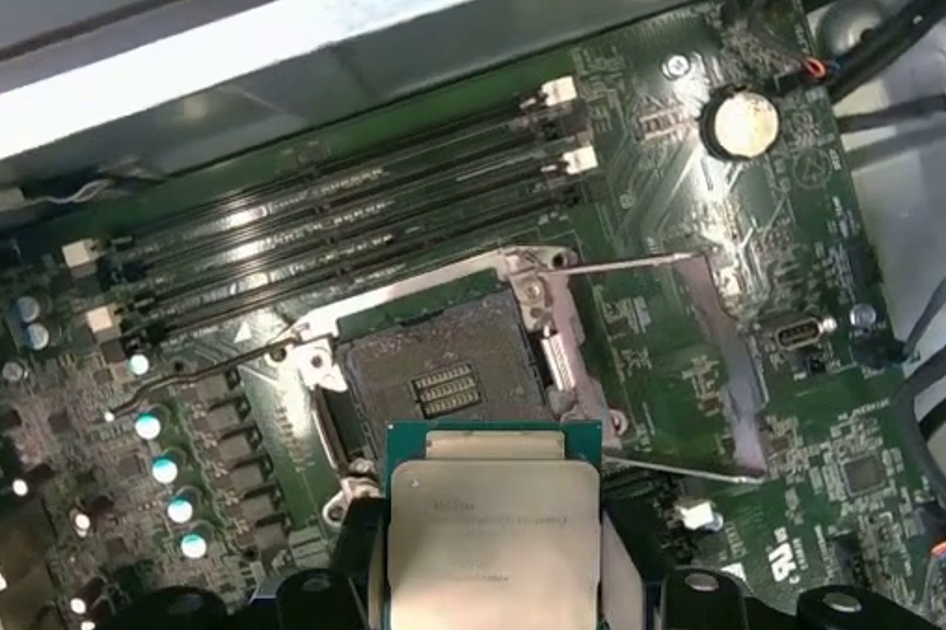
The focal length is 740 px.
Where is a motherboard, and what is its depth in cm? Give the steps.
Location: (604, 230)
Opposite edges: (51, 524), (883, 306)
Apparent size = √((883 − 51)² + (524 − 306)²) = 860 px
Real size ≈ 28.1 cm
Depth = focal length × real size / apparent size = 740 × 28.1 / 860 = 24.2 cm
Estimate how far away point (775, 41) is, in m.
0.222
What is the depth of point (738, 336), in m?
0.238
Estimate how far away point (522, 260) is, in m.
0.232
